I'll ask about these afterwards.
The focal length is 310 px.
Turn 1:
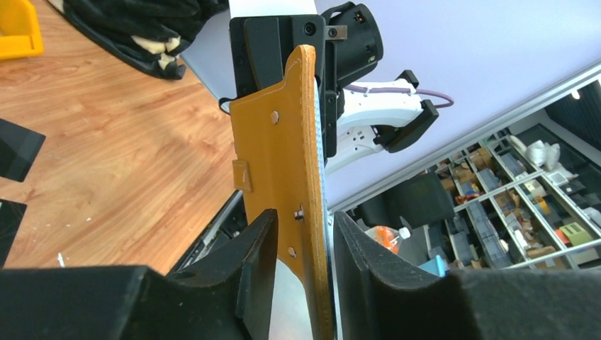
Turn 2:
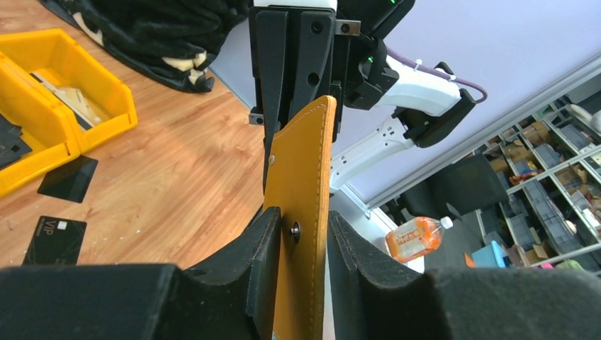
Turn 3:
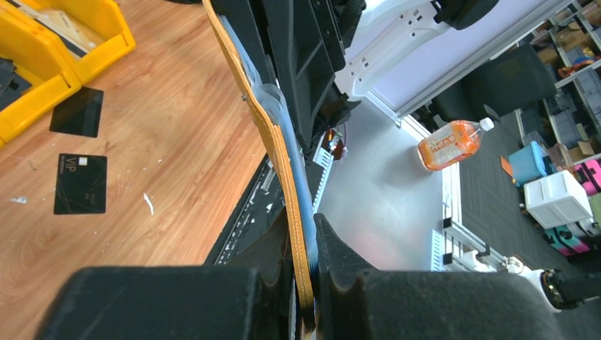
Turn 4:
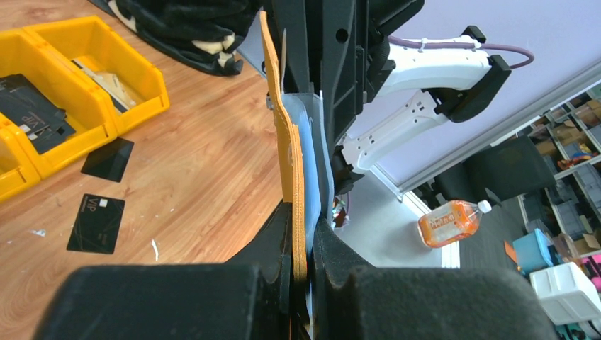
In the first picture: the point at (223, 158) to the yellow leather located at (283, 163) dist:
63 centimeters
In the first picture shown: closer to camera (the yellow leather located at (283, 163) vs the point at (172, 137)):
the yellow leather located at (283, 163)
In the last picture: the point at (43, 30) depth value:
44 centimeters
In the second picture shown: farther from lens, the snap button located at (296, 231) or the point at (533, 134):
the point at (533, 134)
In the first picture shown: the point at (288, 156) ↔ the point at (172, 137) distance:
58 centimeters
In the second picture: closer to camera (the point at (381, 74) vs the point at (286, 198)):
the point at (286, 198)
